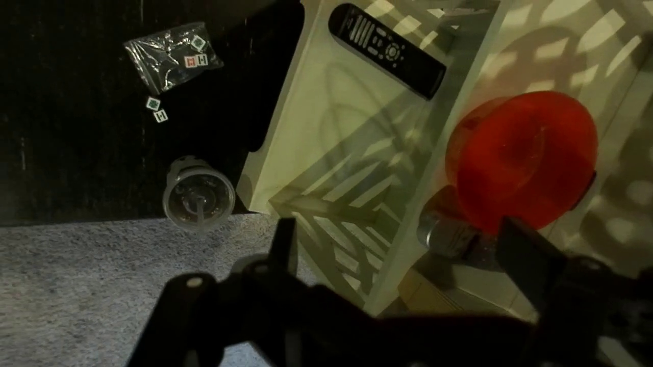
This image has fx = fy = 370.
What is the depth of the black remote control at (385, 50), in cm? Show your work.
True span ~ 5.5 cm
Edge pixels: (376, 64), (396, 34)
Apparent span = sqrt((396 - 376)**2 + (64 - 34)**2) = 36 px
Distance = focal length * true span / apparent span = 370 * 5.5 / 36 = 56.5 cm
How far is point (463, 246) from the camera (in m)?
0.344
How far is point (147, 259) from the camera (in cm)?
111.1
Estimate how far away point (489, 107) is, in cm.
29.2
